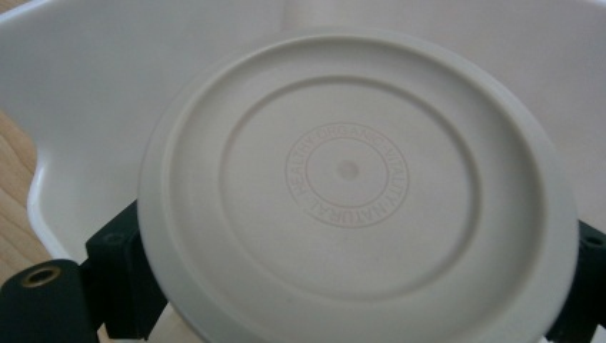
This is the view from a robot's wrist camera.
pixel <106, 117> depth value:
114mm
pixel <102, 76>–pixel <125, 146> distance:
31mm
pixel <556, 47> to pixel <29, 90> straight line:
161mm
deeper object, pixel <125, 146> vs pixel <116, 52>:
pixel <125, 146>
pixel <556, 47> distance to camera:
97mm
